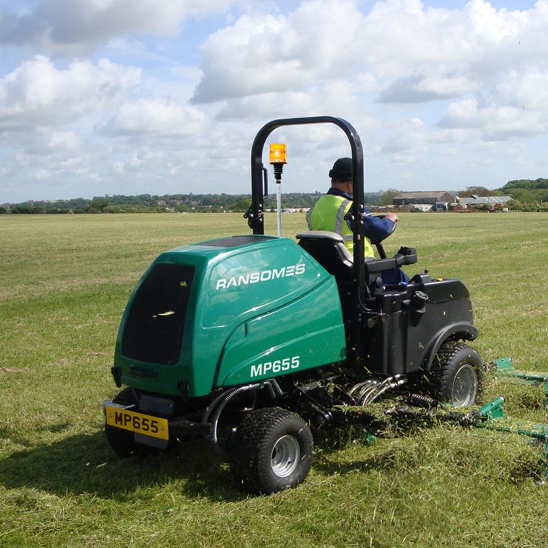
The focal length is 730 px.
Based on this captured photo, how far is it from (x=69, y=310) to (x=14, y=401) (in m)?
6.16

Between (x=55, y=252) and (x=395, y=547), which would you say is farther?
(x=55, y=252)

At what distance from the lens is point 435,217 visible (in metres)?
53.8

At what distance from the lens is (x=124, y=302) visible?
13.7 meters

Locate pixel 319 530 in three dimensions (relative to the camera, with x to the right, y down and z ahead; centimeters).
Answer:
(25, 140, 400)

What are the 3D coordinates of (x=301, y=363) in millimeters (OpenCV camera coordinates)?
(187, 602, 4916)

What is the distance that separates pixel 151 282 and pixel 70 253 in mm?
23703

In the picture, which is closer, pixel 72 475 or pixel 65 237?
pixel 72 475

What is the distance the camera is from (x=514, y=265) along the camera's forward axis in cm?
1887

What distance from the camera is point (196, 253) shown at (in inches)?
184

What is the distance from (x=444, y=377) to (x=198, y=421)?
6.67 feet

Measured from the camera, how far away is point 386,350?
5333mm

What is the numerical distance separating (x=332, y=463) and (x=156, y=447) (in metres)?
1.22

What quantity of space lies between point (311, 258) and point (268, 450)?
137 centimetres

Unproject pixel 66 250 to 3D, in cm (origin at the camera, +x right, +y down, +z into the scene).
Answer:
(-810, -91, 2875)

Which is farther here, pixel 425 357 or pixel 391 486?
pixel 425 357

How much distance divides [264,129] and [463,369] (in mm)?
2525

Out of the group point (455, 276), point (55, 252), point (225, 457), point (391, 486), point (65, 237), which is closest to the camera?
point (391, 486)

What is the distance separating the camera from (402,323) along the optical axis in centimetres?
544

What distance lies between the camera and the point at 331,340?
5.10 metres

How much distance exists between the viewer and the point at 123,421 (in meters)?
4.76

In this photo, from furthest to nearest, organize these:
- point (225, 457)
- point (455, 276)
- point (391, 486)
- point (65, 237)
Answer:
point (65, 237) > point (455, 276) > point (225, 457) > point (391, 486)

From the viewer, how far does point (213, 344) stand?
4469mm
